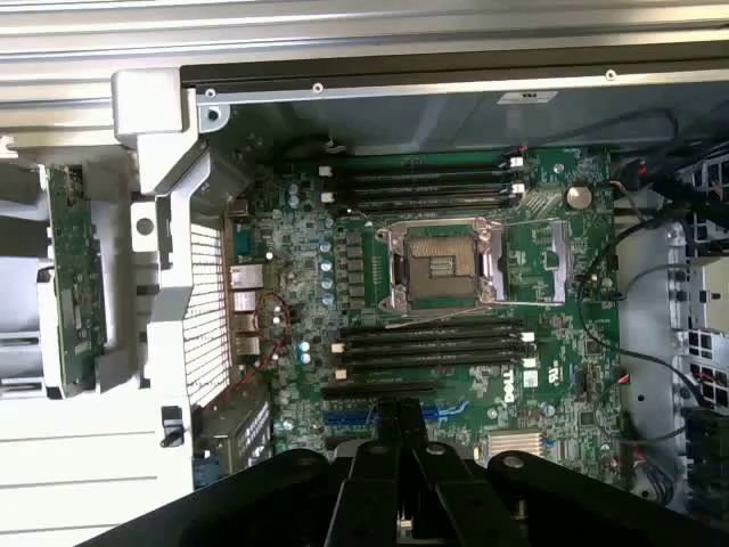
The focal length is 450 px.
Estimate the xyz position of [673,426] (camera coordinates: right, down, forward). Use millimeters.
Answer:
(257, 123, 368)

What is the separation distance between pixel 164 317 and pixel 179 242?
0.039 metres

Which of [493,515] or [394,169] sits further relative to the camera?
[394,169]

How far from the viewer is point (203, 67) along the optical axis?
206 mm

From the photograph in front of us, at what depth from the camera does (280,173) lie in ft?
1.171

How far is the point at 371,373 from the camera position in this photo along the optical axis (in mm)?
359

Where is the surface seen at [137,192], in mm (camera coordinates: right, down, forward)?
(-192, -73, 377)

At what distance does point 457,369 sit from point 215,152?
24.3cm

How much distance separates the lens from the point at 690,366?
0.356 m

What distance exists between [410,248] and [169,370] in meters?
0.206

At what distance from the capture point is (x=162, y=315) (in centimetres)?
21.1

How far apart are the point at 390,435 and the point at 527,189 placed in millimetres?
290

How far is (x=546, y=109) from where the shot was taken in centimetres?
27.0

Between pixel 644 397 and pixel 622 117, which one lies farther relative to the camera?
pixel 644 397

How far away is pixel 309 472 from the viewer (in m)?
0.095

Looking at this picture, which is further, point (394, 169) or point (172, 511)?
point (394, 169)

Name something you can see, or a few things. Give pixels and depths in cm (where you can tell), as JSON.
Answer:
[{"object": "processor socket", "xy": [445, 266], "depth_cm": 35.6}, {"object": "green motherboard", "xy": [547, 341], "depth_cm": 35.9}, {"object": "white sticker", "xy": [525, 98]}, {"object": "ram", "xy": [427, 198], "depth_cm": 35.6}]

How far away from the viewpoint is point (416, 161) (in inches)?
13.98
